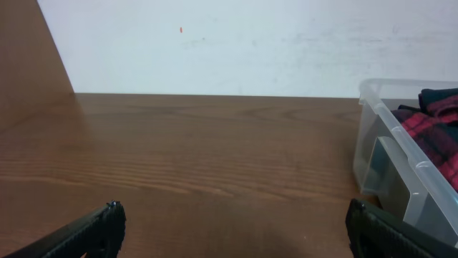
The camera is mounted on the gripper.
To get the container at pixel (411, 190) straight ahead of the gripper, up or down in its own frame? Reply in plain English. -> In the end effector's frame, pointing straight at the container at pixel (411, 190) requires the gripper to move down.
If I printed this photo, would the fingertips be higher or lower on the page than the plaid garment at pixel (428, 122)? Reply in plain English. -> The fingertips are lower in the photo.
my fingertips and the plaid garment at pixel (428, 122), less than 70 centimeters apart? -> Yep
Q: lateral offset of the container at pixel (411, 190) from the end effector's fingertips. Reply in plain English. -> Maybe 15 centimeters to the right.
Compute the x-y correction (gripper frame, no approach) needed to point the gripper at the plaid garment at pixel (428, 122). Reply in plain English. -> Move the gripper 22 centimeters to the right and 3 centimeters down.
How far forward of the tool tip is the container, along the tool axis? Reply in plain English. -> Close to 8 centimeters.
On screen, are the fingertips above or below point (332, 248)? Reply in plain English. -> In the picture, the fingertips are above point (332, 248).
